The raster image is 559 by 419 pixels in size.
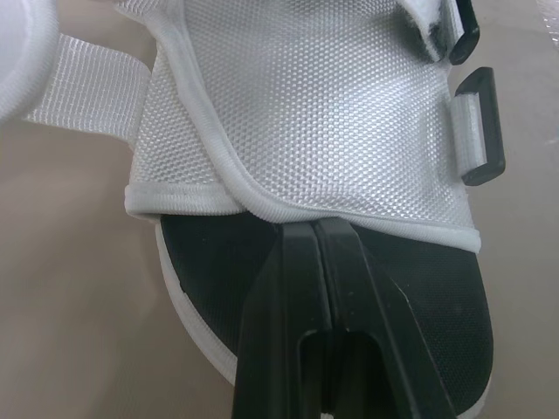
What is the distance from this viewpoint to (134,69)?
4.13 inches

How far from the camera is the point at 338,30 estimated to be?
108 millimetres

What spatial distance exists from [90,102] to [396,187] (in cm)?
9.3

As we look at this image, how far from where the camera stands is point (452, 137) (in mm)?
111

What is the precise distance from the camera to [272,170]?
9.0 cm

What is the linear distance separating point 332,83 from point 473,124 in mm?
43

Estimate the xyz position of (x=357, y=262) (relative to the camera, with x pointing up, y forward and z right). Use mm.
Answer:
(-10, 66, 15)

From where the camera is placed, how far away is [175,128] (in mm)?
98

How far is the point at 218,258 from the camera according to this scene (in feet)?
0.302

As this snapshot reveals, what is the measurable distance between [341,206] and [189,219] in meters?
0.042

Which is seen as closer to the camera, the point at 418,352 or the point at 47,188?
the point at 418,352

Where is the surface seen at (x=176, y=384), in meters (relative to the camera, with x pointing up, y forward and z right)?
(-0.045, 0.088, -0.027)

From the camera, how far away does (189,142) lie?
0.096 metres

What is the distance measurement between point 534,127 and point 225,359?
0.578 feet

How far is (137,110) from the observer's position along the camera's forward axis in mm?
102

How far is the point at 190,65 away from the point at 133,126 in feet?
0.081

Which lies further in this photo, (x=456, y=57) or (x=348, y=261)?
(x=456, y=57)

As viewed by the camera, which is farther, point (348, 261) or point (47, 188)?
point (47, 188)

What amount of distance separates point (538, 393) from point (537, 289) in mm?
34

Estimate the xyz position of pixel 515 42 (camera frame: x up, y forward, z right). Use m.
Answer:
(0.103, 0.207, 0.144)

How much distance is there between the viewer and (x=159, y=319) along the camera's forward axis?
96 millimetres

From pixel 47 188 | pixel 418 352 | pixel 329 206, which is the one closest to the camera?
pixel 418 352

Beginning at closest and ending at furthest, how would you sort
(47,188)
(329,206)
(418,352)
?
(418,352)
(329,206)
(47,188)
